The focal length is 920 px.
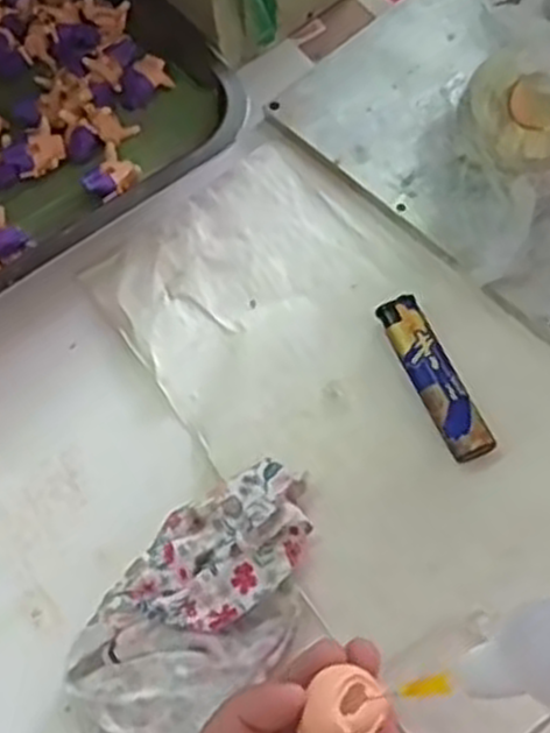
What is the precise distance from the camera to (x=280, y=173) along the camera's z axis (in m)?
0.48

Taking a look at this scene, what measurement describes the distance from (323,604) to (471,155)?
221mm

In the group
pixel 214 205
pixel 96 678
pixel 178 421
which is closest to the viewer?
pixel 96 678

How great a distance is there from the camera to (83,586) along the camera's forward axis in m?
0.41

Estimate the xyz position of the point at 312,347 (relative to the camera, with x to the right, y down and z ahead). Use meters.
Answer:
(0.018, -0.010, 0.440)

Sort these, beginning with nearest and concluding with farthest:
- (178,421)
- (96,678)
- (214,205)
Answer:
(96,678), (178,421), (214,205)

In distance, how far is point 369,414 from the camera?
42.6cm

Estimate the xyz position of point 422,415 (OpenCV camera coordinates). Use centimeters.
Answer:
(6.6, 2.1, 42.3)

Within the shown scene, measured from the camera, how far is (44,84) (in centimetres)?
49.8

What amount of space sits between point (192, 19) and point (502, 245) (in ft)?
0.71

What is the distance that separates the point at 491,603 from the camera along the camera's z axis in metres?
0.39

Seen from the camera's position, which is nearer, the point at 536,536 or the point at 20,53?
the point at 536,536

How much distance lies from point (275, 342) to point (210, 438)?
5.6 cm

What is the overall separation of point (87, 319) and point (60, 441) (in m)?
0.06

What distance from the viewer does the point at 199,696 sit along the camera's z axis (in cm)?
37.3

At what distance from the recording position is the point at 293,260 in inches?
18.32

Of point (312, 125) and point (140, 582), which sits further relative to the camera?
point (312, 125)

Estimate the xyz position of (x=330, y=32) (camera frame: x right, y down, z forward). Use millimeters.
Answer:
(33, -200, 534)

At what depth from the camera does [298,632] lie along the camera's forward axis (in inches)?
15.28

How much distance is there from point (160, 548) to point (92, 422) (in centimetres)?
7.5

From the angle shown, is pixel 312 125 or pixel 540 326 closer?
pixel 540 326

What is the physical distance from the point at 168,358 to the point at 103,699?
0.496 feet

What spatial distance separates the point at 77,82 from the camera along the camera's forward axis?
1.610 ft
